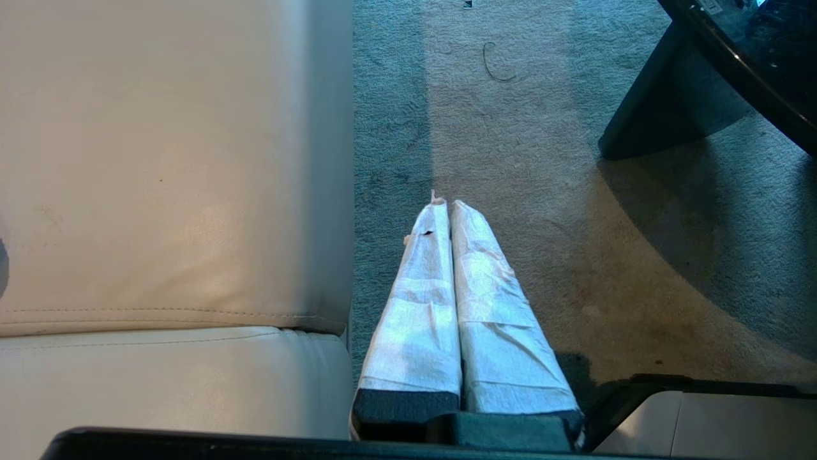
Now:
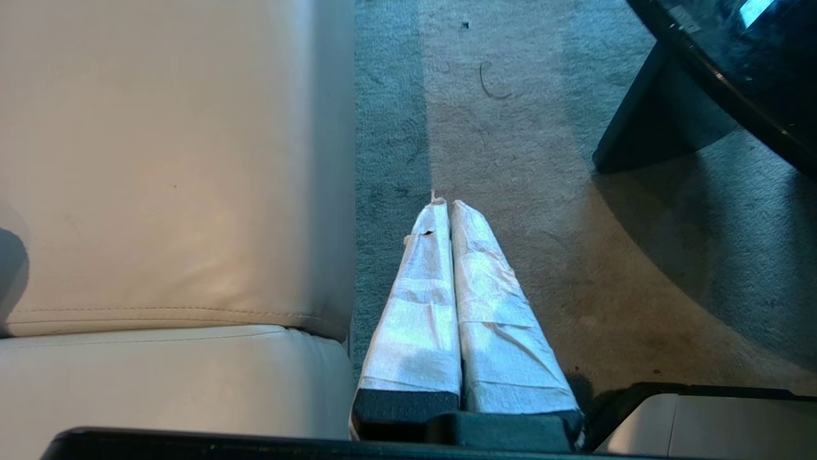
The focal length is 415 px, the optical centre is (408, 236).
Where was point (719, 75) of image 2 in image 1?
[740, 60]
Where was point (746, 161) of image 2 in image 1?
[756, 148]
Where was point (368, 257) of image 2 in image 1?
[367, 245]
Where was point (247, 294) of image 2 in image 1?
[239, 295]
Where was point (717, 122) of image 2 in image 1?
[728, 107]
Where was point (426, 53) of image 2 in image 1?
[427, 34]
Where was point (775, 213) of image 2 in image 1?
[785, 202]
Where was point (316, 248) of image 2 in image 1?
[312, 244]
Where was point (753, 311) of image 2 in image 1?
[758, 302]
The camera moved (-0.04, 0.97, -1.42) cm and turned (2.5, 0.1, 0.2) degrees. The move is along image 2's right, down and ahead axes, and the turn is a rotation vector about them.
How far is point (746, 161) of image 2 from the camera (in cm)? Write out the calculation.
In image 1: (756, 148)
Lens distortion: small
Without the rotation = (756, 148) rotated by (-2.5, -0.1, -0.2) degrees = (752, 166)
Parallax in x = 752 - 746 = 6 px, too small to triangulate
Depth ~ 73.4 cm
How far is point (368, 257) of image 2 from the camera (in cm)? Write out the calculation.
In image 1: (367, 245)
Lens distortion: small
Without the rotation = (367, 245) rotated by (-2.5, -0.1, -0.2) degrees = (366, 263)
Parallax in y = 263 - 257 = 6 px, too small to triangulate
Depth ~ 70.2 cm
